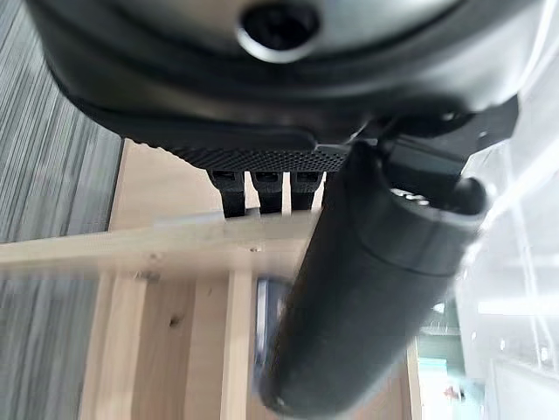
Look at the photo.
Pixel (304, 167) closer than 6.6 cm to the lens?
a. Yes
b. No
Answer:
b.
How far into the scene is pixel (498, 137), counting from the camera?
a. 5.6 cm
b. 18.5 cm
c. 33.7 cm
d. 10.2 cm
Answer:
a.
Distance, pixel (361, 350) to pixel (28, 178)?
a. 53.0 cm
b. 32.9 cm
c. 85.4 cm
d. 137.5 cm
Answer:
c.
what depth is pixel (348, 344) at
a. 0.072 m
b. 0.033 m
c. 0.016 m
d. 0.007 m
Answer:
a.
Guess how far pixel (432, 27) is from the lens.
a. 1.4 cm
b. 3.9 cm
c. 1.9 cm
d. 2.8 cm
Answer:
b.
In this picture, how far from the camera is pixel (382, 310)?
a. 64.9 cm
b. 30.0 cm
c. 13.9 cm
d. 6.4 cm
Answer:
d.
